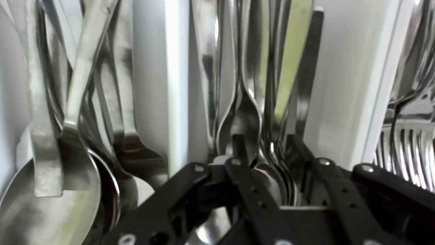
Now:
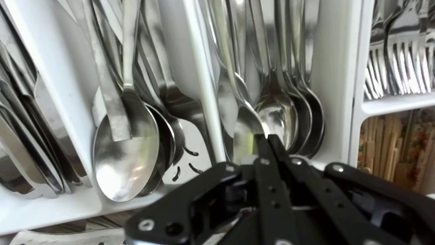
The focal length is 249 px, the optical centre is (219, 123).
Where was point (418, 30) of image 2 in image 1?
[430, 120]
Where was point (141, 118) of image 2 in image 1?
[81, 169]
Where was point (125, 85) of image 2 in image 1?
[65, 123]
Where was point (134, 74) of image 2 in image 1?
[84, 114]
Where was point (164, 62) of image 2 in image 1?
[127, 103]
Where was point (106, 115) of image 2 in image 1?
[32, 160]
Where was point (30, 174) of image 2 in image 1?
out of view
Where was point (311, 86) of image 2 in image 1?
hidden
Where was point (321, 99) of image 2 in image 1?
hidden
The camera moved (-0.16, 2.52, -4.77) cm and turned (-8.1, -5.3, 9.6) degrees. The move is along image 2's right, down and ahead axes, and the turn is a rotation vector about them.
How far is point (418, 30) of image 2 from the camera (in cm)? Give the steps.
Same point in image 1: (430, 120)
Lens distortion: small
Corrected for the turn = (430, 120) rotated by (8.1, 5.3, -9.6) degrees = (472, 41)
Shift in x = 472 - 418 = 54 px
Pixels from centre = 472 - 219 = 253 px
Depth = (focal length * move right - pixels from centre * move ahead) / shift = (249 * (-0.16) - 253 * (-4.77)) / 54 = (-39.84 - (-1206.81)) / 54 = 1166.97 / 54 = 21.6 cm
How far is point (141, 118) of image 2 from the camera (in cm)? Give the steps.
Same point in image 1: (81, 169)
Lens distortion: small
Corrected for the turn = (81, 169) rotated by (8.1, 5.3, -9.6) degrees = (118, 151)
Shift in y = 151 - 118 = 33 px
Pixels from centre = 151 - 123 = 28 px
Depth = (focal length * move down - pixels from centre * move ahead) / shift = (249 * 2.52 - 28 * (-4.77)) / 33 = (627.48 - (-133.56)) / 33 = 761.04 / 33 = 23.1 cm
